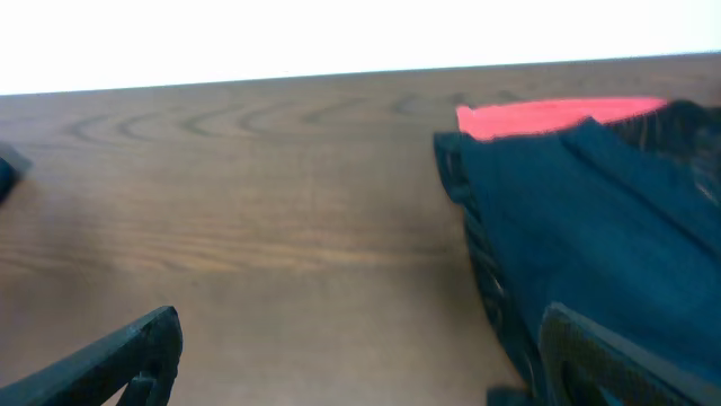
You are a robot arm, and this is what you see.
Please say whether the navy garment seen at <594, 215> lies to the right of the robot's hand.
Yes
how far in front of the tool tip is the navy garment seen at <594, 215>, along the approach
29.5 cm
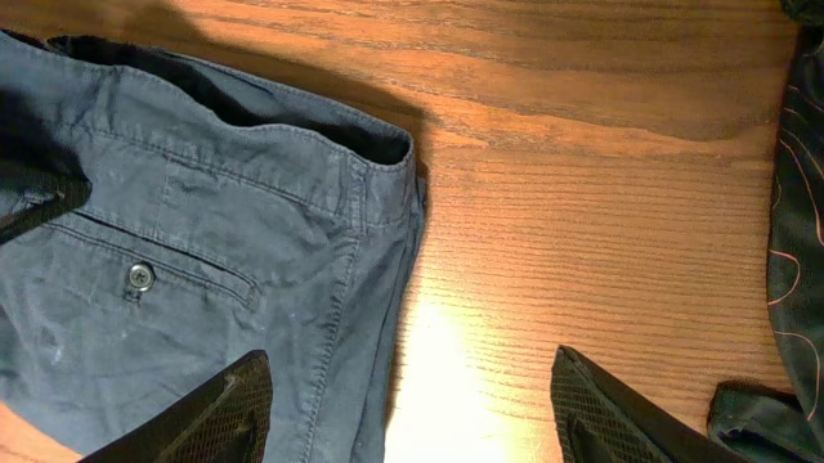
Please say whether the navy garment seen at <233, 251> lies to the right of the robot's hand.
No
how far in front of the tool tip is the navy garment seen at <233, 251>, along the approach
15.2 cm
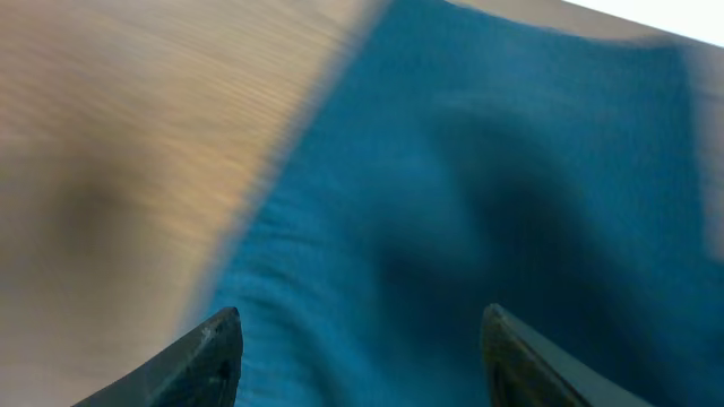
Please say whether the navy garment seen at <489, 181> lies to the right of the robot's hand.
Yes
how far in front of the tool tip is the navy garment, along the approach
18.2 cm
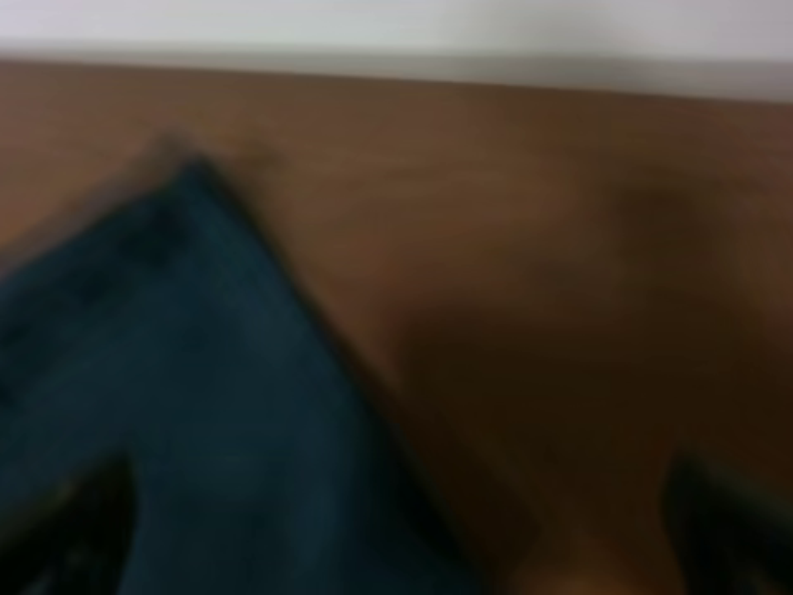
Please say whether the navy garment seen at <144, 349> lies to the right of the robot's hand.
No
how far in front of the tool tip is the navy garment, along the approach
11.9 cm
